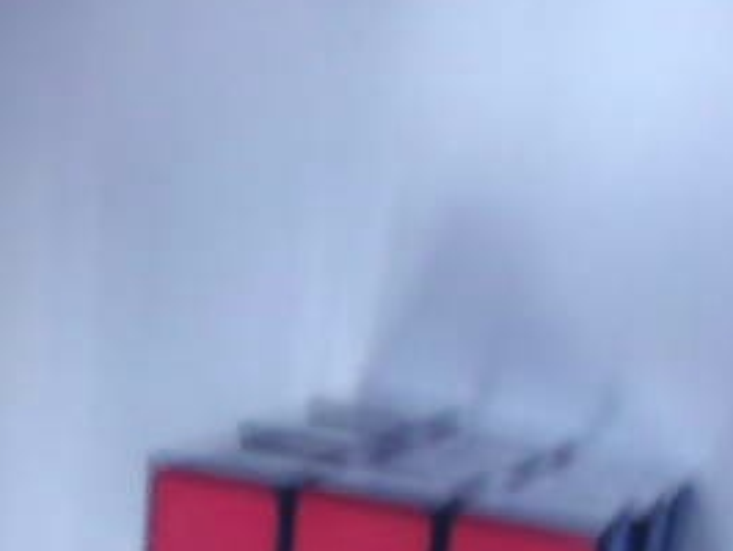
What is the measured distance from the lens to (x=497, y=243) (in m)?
0.195

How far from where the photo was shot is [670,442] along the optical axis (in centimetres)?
18.5

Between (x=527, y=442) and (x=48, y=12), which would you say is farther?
(x=48, y=12)

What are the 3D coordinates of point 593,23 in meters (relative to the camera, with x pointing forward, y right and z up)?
(0.190, 0.034, 0.037)

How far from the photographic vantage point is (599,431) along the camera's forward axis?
18.9cm

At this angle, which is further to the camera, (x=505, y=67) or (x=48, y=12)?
(x=48, y=12)

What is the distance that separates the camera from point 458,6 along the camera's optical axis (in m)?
0.198

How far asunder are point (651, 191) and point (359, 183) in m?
0.047

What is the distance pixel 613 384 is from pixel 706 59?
0.161ft

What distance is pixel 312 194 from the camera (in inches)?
8.14

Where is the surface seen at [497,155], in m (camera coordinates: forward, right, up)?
(0.195, 0.020, 0.018)

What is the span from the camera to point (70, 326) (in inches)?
8.83

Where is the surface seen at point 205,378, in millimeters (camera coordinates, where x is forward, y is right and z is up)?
(215, -27, -18)

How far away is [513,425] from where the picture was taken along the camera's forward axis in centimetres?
19.4

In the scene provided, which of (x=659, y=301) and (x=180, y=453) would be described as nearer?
(x=659, y=301)

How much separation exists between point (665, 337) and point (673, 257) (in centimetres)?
1.2

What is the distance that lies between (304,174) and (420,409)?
4.2 centimetres

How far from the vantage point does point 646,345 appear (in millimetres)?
186

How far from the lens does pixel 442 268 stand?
198mm

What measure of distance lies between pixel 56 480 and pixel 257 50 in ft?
0.274

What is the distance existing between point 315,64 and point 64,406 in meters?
0.075
